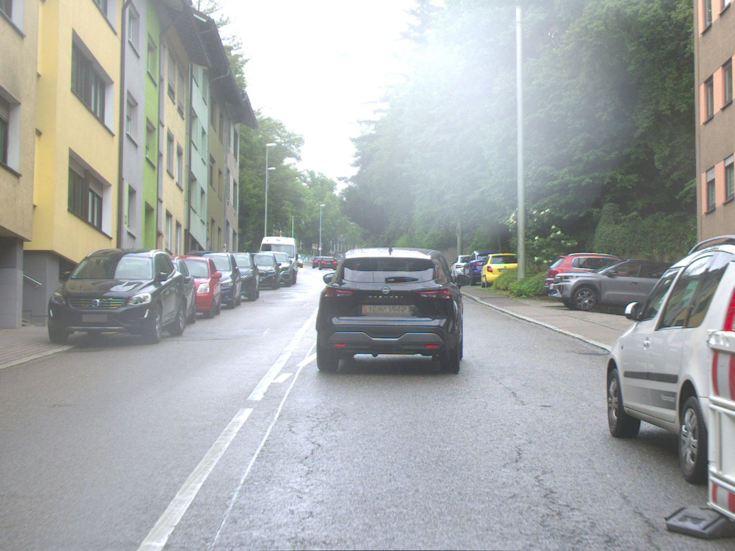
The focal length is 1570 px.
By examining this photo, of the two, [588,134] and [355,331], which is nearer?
[355,331]

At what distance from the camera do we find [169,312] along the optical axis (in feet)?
90.0

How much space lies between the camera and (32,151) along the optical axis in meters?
31.0

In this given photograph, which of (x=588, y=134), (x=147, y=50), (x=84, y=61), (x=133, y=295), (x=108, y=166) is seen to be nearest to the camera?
(x=133, y=295)

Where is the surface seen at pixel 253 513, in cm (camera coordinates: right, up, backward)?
(-68, -140, -933)

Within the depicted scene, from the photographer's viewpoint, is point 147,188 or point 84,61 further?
point 147,188

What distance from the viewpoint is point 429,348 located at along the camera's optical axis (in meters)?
18.9

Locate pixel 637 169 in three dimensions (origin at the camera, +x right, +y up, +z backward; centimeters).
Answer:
(964, 377, -5617)

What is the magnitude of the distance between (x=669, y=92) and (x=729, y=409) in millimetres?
46676

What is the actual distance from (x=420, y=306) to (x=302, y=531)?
10.3m

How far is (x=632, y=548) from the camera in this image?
8313mm

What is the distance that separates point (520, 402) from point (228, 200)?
5687cm

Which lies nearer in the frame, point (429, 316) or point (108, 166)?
point (429, 316)

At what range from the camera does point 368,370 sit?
2045 cm

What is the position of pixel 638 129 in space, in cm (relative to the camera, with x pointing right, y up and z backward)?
(990, 532, -5743)

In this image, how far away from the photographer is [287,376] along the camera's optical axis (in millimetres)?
19243

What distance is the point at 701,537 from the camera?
839 cm

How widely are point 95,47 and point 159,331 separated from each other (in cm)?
1313

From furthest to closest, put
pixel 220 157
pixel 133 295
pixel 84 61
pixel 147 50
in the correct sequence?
1. pixel 220 157
2. pixel 147 50
3. pixel 84 61
4. pixel 133 295

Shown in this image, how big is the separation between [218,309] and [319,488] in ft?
91.0

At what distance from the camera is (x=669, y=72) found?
2116 inches

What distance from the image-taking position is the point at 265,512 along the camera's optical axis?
9292 mm

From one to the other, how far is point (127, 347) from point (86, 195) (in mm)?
12346
